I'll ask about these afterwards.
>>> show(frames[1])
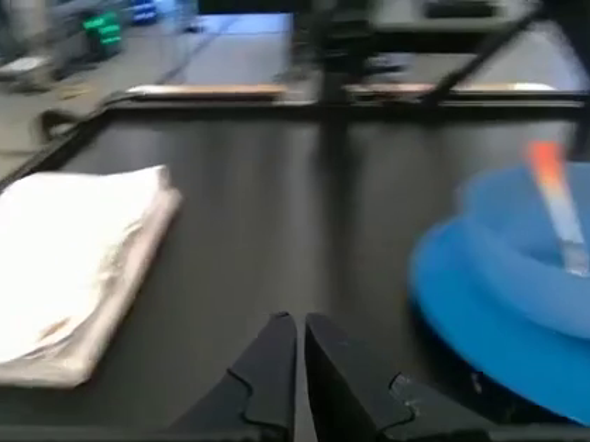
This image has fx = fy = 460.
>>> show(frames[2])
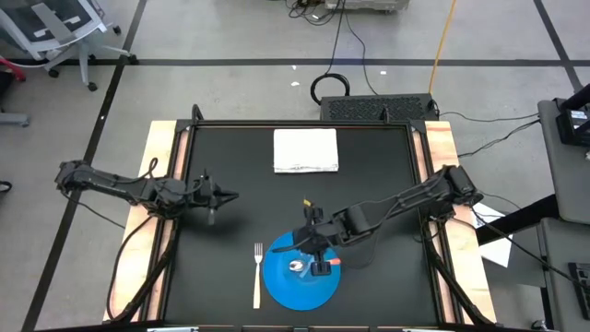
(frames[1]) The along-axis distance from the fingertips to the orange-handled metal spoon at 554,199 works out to 10.2 inches.
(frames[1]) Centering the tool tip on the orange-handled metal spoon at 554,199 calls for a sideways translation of 8.7 inches to the right.
